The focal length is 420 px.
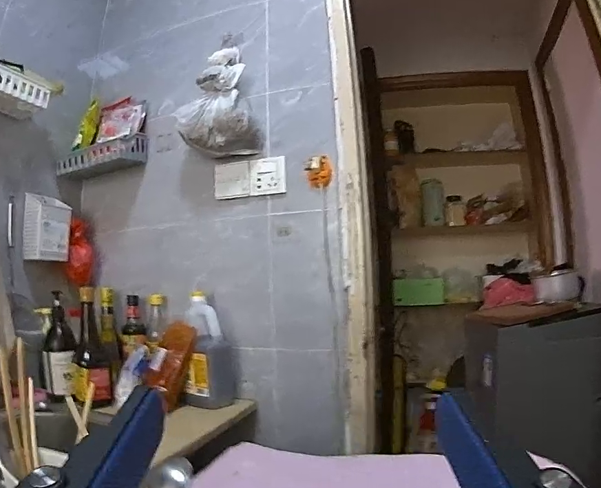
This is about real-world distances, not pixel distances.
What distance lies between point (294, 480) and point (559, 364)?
95.2 cm

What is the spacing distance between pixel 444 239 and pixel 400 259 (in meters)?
0.257

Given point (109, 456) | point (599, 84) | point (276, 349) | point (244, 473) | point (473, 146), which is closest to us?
point (109, 456)

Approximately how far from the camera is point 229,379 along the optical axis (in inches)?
34.90

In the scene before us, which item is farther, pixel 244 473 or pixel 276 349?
pixel 276 349

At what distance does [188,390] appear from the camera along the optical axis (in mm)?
851

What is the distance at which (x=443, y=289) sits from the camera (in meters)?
1.914

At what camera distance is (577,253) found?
5.355 feet

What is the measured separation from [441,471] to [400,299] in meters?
1.558

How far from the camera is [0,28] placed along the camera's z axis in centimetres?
78.8

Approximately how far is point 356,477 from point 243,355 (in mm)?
491

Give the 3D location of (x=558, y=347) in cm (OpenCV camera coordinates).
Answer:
(75.9, 28.8, 104.7)

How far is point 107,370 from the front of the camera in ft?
2.727

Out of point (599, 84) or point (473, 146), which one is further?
point (473, 146)

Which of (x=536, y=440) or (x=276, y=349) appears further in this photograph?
(x=536, y=440)

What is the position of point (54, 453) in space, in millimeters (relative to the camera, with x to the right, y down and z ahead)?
(-214, 178, 288)

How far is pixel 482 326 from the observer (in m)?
1.290

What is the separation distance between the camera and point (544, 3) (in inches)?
57.34

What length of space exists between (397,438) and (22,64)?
2.033m

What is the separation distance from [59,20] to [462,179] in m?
1.973

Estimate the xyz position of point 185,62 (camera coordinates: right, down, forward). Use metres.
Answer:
(-0.310, -0.500, 1.055)

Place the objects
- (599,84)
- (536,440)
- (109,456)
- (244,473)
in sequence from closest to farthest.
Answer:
1. (109,456)
2. (244,473)
3. (536,440)
4. (599,84)

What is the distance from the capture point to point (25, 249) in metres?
0.888
